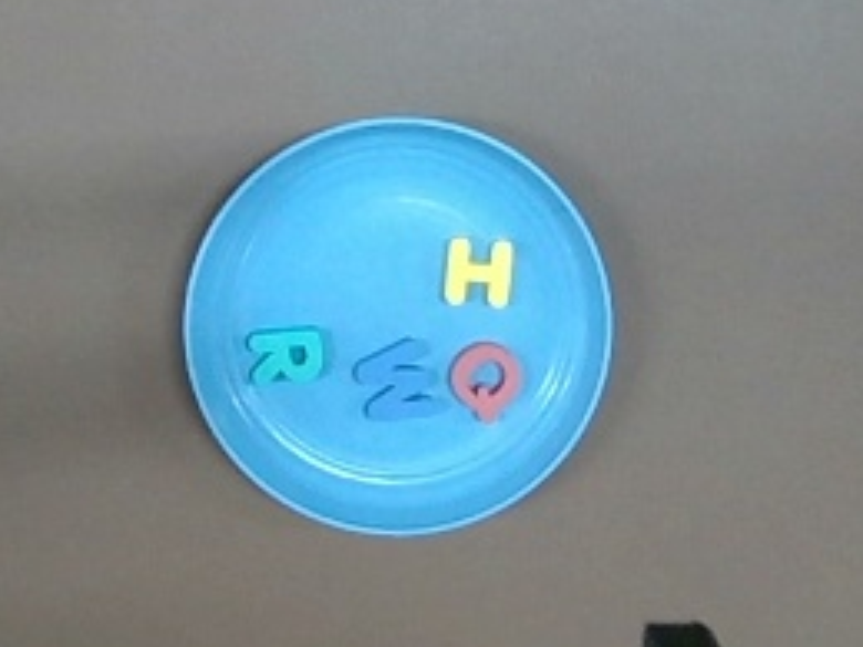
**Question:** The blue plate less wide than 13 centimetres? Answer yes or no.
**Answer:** no

